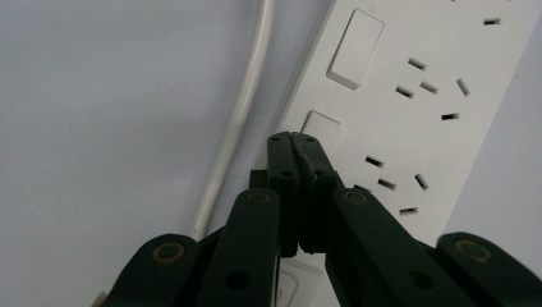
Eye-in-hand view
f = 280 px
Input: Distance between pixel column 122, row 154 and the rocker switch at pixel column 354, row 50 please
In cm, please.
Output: 11.1 cm
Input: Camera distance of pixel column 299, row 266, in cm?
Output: It's 10.8 cm away.
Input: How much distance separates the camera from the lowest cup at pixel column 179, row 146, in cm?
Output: No lowest cup in view, so I can't say.
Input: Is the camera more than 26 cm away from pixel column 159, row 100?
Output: No
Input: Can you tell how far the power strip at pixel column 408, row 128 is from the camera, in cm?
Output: It's roughly 11.6 cm from the lens.
